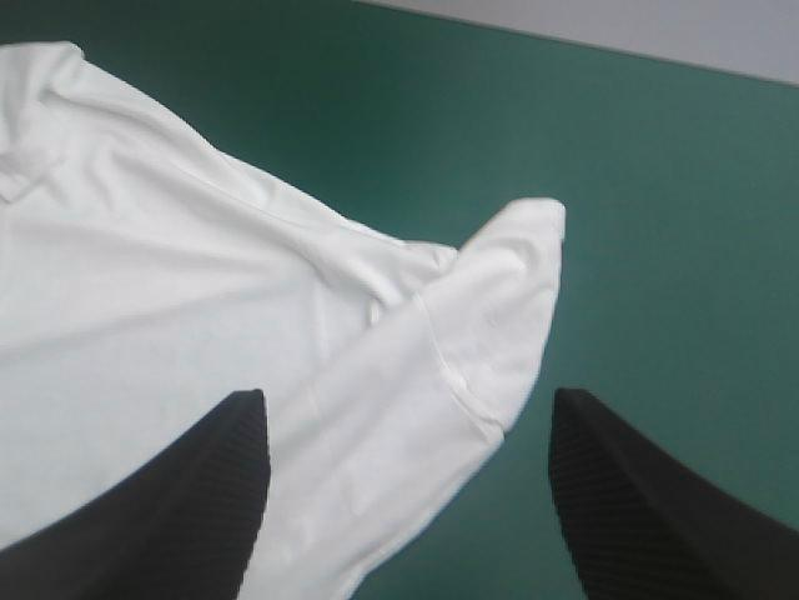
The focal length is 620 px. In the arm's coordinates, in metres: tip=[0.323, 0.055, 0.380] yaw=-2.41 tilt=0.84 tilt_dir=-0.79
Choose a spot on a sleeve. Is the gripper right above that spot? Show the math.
Sleeve: pixel (506, 301)
Where the gripper would land: (419, 543)
Offset right in the picture ≈ 0.066 m
Offset up in the picture ≈ 0.168 m
Picture right, in the arm's axes = (cos(yaw), sin(yaw)) = (cos(-2.41), sin(-2.41)) = (-0.744, -0.668)
Picture up, in the arm's axes = (-sin(yaw), cos(yaw)) = (0.668, -0.744)
Move = offset right · picture right + offset up · picture up = 0.066 · (-0.744, -0.668) + 0.168 · (0.668, -0.744) = (0.063, -0.169) m
Target = tip + move = (0.323, 0.055) + (0.063, -0.169) = (0.386, -0.114) m
Distance to move = √(0.063² + (-0.169)²) = 0.180 m
Lined up (within 0.02 m)? 0.180 ≥ 0.02, so no
